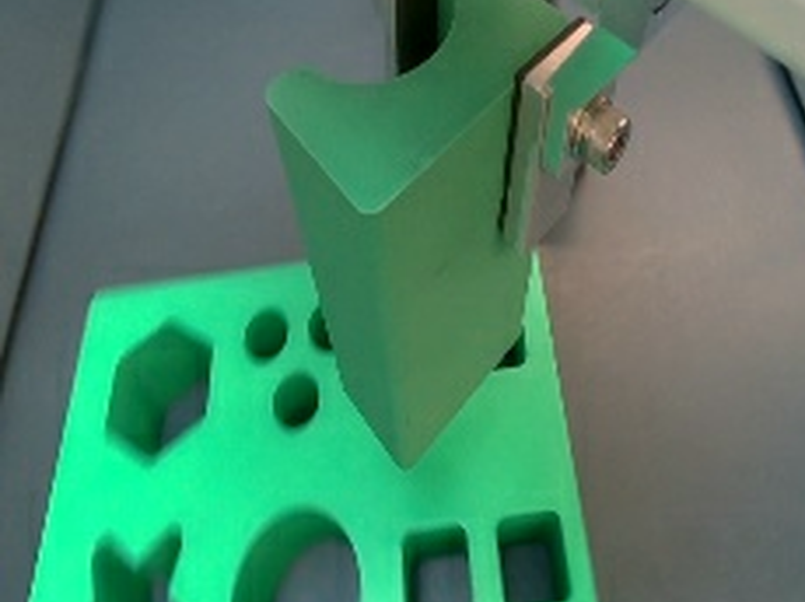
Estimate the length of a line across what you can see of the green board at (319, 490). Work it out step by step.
True size ≈ 22.8 cm
Edges: (54, 490), (575, 490)
Apparent size = 575 − 54 = 521 px
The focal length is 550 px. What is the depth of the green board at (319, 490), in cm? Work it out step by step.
Depth = focal length × true size / apparent size = 550 × 22.8 / 521 = 24.1 cm
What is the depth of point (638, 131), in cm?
36.7
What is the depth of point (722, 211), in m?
0.338
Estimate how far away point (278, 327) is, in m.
0.281
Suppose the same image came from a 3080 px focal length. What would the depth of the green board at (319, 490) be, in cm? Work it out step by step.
Depth = focal length × true size / apparent size = 3080 × 22.8 / 521 = 134.8 cm
